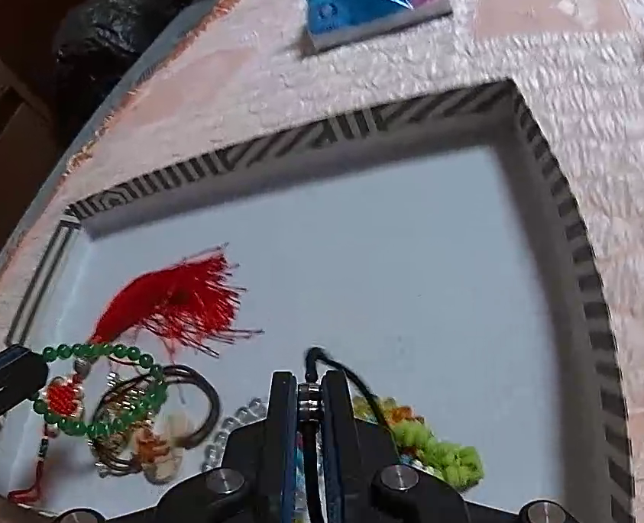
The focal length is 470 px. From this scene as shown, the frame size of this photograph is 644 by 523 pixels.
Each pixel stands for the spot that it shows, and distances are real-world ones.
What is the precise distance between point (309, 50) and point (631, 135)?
0.983ft

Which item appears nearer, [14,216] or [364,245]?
[364,245]

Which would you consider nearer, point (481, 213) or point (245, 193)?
point (481, 213)

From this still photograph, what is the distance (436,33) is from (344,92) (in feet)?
0.334

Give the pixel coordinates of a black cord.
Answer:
(315, 354)

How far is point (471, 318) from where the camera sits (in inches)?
7.72

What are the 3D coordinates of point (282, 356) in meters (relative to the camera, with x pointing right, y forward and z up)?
(-0.019, 0.221, -0.045)

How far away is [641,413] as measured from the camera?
0.144 meters

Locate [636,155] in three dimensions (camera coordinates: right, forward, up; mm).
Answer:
(174, 213, 58)

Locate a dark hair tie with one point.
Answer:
[194,390]

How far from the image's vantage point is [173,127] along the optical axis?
1.380 ft

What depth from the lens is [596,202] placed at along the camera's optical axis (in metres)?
0.208

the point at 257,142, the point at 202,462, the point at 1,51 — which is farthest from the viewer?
the point at 1,51

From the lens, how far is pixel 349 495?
7.5cm

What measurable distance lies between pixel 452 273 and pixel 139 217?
236 mm

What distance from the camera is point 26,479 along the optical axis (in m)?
0.225

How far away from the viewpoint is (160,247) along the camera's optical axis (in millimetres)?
307

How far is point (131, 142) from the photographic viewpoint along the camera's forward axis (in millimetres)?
438

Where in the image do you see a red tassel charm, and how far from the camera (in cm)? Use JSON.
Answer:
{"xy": [179, 295], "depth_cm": 26.8}

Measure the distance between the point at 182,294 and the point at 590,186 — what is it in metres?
0.235
